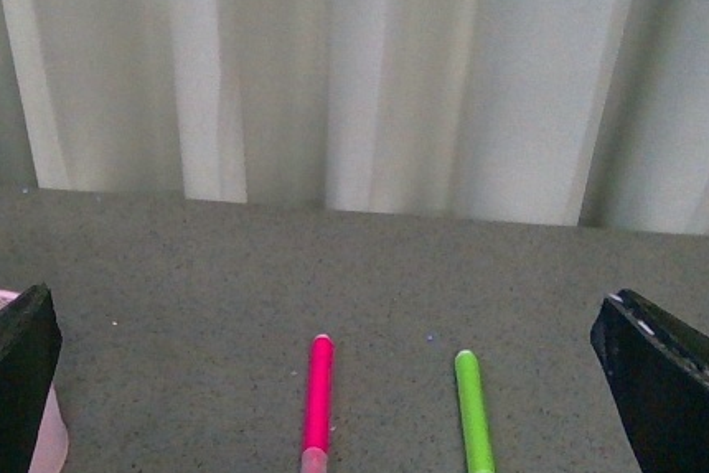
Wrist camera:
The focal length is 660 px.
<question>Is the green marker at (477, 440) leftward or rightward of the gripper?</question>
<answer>Right.</answer>
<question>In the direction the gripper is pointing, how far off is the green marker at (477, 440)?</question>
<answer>About 18.2 centimetres.</answer>
